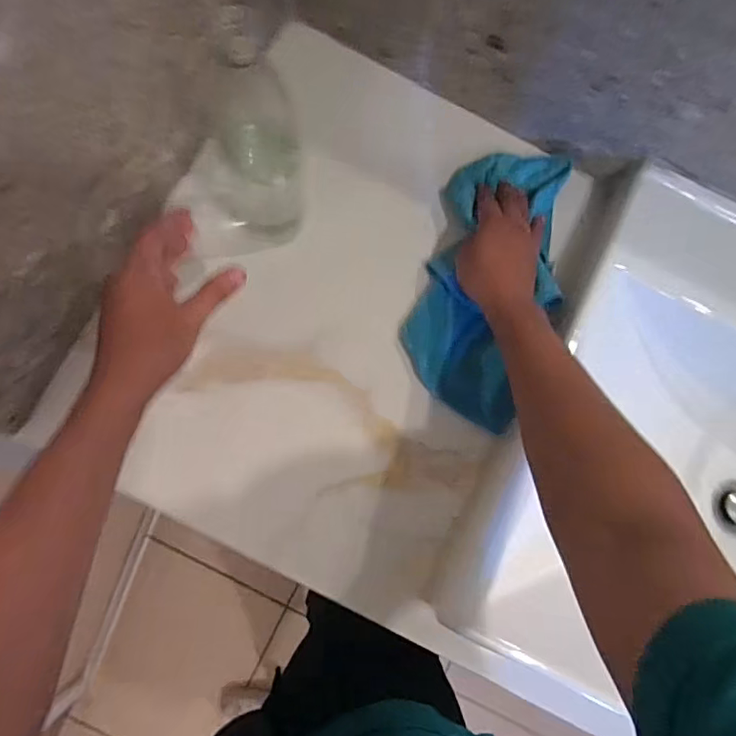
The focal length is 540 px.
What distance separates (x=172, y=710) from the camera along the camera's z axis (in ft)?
3.925

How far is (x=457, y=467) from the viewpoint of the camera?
0.521m

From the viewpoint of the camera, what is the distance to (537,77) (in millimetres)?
506

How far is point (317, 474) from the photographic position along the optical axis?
51.8 cm

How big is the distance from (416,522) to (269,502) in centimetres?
14.0

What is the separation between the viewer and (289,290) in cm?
54.8

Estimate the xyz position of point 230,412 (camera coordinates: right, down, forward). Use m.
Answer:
(-0.133, 0.044, 0.529)

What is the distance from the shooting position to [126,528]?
1.151 m

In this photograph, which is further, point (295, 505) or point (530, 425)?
point (295, 505)

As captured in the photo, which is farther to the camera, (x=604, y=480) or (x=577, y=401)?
(x=577, y=401)

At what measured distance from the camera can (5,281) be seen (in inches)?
15.60

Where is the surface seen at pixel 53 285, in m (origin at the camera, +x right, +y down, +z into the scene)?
(-0.255, -0.066, 0.447)

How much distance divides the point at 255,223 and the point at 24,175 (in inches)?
8.36

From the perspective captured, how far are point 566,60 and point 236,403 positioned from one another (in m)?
0.433

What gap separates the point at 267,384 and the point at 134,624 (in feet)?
3.219

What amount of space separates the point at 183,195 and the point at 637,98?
0.429 meters

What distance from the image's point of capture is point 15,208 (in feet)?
1.221

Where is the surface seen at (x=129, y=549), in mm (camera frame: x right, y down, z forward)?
(-514, 393, 1172)

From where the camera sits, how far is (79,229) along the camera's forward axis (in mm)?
445

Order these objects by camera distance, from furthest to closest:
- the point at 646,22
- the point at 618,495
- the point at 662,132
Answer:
1. the point at 662,132
2. the point at 646,22
3. the point at 618,495

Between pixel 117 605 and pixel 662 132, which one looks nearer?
pixel 662 132

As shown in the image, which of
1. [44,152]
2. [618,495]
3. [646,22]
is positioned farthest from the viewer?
[646,22]

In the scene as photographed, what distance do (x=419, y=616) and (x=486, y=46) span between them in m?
0.529
